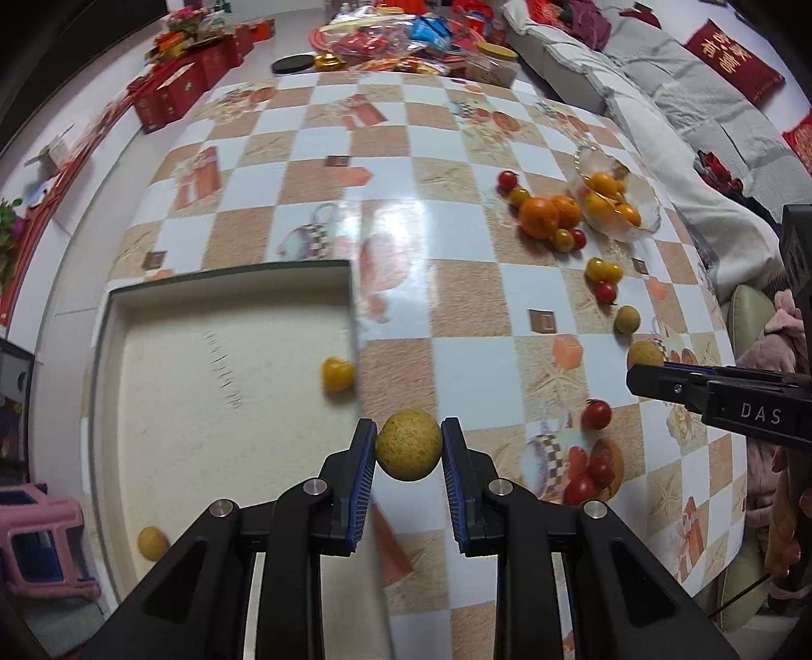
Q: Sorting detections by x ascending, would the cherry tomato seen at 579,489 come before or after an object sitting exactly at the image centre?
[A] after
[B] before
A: [A] after
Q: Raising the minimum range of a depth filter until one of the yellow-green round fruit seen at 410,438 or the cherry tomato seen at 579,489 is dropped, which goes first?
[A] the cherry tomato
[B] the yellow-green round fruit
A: [B] the yellow-green round fruit
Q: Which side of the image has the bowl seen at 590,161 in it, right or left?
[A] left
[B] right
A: [B] right
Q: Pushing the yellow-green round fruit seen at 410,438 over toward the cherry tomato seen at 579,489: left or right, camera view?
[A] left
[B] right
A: [B] right
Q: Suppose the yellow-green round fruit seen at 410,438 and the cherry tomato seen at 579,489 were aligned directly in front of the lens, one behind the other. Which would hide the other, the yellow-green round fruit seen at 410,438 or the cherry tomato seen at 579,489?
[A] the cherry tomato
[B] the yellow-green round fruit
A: [B] the yellow-green round fruit
